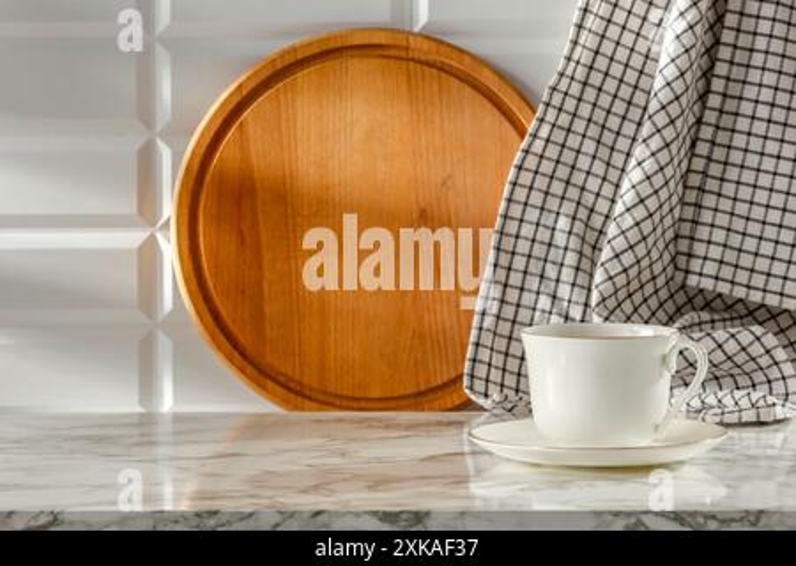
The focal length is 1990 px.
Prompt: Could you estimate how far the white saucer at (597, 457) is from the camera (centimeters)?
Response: 115.5 cm

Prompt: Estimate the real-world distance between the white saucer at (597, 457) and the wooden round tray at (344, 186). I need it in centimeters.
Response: 40.6 cm

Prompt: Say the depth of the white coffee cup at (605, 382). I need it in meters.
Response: 1.176 m

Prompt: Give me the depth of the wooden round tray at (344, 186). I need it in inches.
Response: 58.6 in

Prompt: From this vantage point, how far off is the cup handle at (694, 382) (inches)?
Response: 47.6 in

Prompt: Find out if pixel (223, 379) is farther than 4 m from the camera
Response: no

